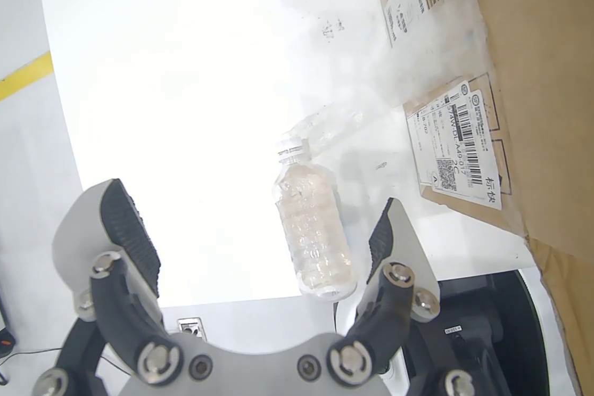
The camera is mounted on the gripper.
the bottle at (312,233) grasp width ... 64mm.
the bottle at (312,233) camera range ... 282mm.
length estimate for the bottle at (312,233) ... 188mm.
